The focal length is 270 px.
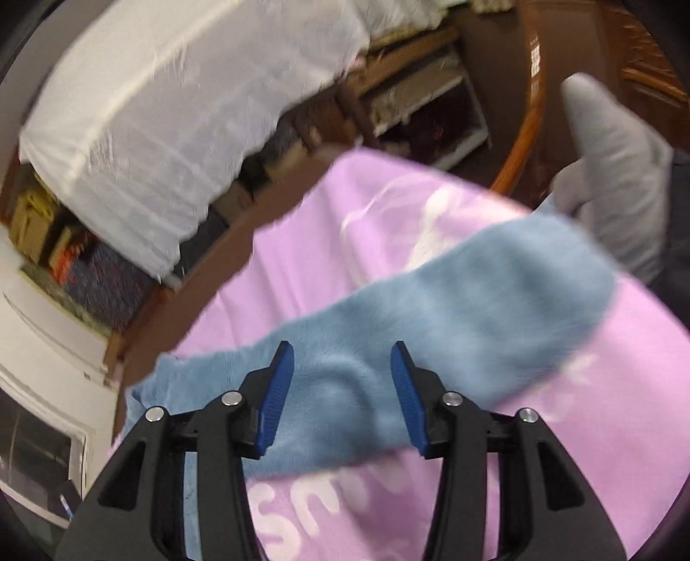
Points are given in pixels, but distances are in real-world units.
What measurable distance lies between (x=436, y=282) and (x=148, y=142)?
1.109 meters

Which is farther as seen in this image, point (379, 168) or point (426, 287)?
point (379, 168)

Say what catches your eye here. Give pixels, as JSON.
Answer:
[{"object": "blanket", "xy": [622, 410]}, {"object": "grey garment", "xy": [616, 172]}]

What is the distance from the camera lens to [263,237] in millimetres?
346

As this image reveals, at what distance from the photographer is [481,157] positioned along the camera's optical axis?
4.169ft

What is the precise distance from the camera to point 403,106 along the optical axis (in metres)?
0.957

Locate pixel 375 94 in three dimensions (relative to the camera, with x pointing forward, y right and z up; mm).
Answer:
(910, 144, 797)

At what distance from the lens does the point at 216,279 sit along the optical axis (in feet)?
1.327

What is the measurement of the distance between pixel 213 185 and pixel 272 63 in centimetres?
55.6

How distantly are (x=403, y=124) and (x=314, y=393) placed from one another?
4.270 ft

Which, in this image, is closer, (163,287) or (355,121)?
(355,121)

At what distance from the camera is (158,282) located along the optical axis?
112.6 cm

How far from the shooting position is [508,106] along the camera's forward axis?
88.5cm

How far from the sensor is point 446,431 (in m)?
0.063

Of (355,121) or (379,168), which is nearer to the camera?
(379,168)

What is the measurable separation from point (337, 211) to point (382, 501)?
27.3 centimetres

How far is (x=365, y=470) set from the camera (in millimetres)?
123

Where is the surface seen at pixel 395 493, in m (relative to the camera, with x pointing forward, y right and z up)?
(0.107, 0.029, -0.112)
